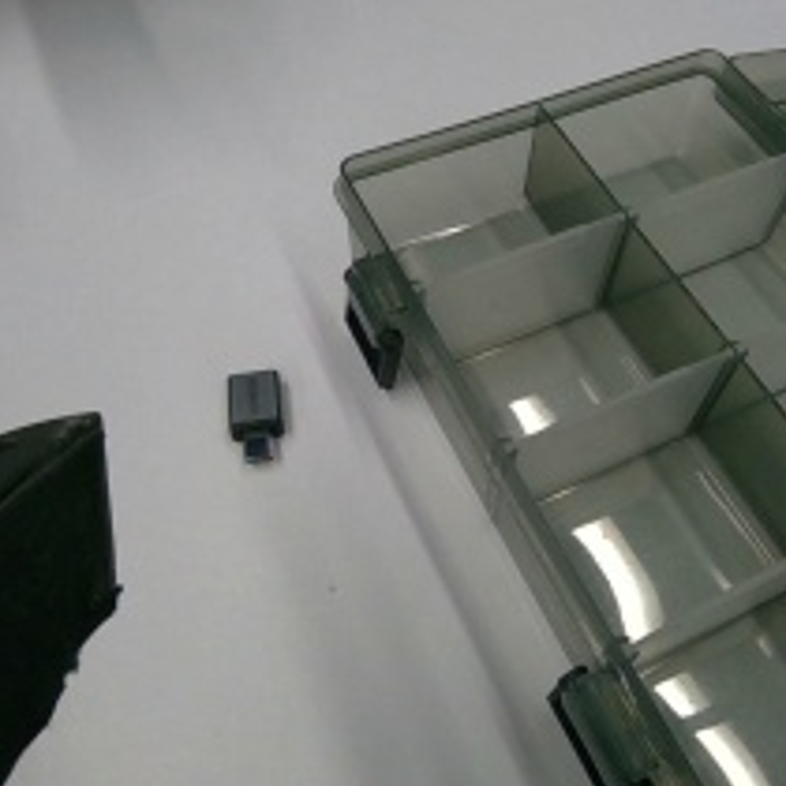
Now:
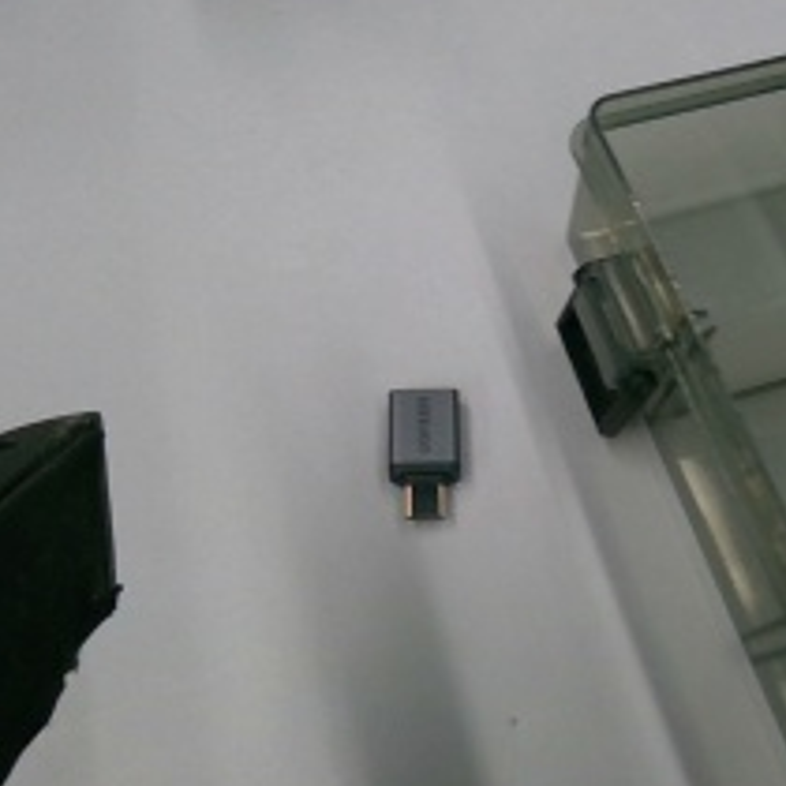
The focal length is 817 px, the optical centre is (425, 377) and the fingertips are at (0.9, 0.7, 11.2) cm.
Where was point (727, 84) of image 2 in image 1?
[435, 143]
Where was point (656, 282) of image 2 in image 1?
[389, 268]
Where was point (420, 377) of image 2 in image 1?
[249, 365]
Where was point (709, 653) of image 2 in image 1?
[469, 527]
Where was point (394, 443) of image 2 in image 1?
[233, 410]
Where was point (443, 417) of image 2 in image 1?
[267, 389]
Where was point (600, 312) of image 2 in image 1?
[361, 296]
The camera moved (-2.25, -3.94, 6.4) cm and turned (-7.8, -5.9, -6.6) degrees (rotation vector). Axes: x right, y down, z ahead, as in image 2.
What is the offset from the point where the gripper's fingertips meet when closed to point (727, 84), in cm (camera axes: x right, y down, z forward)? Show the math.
Same point in image 1: (435, 143)
Lens distortion: small
Corrected for the turn = (435, 143) rotated by (7.8, 5.9, 6.6) degrees = (557, 22)
Shift in x = 557 - 727 = -170 px
Pixels from centre = 557 - 425 = 132 px
Depth = (focal length * move right - pixels from centre * move ahead) / shift = (817 * (-2.25) - 132 * 6.4) / (-170) = (-1838.25 - 844.8) / (-170) = -2683.05 / (-170) = 15.8 cm
Right of the camera = (x - centre x) * depth / focal length = (727 - 425) * 15.8 / 817 = 5.8 cm
Down from the camera = (y - centre y) * depth / focal length = (84 - 377) * 15.8 / 817 = -5.7 cm
From the fingertips = (right, down, depth) - fingertips = (5.8, -5.7, 15.8) - (0.9, 0.7, 11.2) = (4.9, -6.4, 4.6) cm
Between the fingers? no
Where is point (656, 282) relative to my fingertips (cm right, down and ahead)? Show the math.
Same point in image 1: (389, 268)
Lens distortion: small
Corrected for the turn = (389, 268) rotated by (7.8, 5.9, 6.6) degrees = (493, 153)
Shift in x = 493 - 656 = -163 px
Pixels from centre = 493 - 425 = 68 px
Depth = (focal length * move right - pixels from centre * move ahead) / shift = (817 * (-2.25) - 68 * 6.4) / (-163) = (-1838.25 - 435.2) / (-163) = -2273.45 / (-163) = 13.9 cm
Right of the camera = (x - centre x) * depth / focal length = (656 - 425) * 13.9 / 817 = 3.9 cm
Down from the camera = (y - centre y) * depth / focal length = (282 - 377) * 13.9 / 817 = -1.6 cm
From the fingertips = (right, down, depth) - fingertips = (3.9, -1.6, 13.9) - (0.9, 0.7, 11.2) = (3.0, -2.3, 2.7) cm
Between the fingers? no
